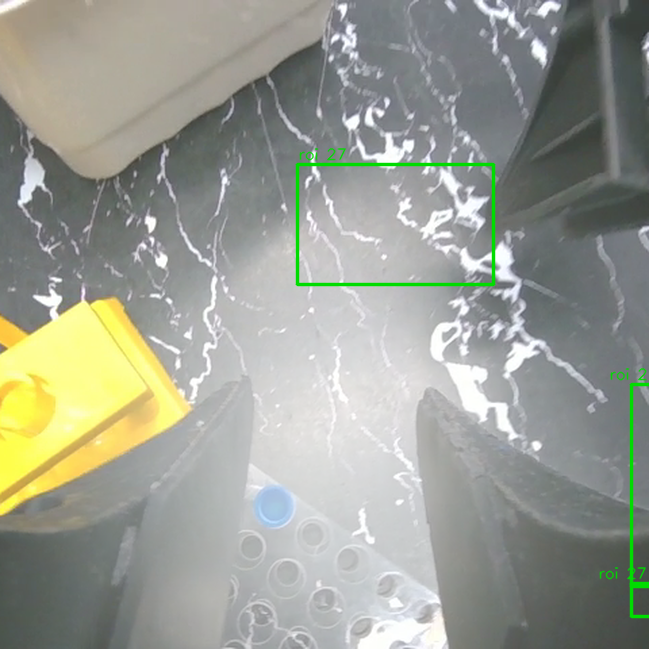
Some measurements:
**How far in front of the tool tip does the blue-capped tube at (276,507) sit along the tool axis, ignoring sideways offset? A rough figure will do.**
0.02 m

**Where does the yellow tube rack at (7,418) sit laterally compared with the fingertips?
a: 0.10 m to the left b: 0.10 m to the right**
a

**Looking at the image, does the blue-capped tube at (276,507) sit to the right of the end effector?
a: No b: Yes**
a

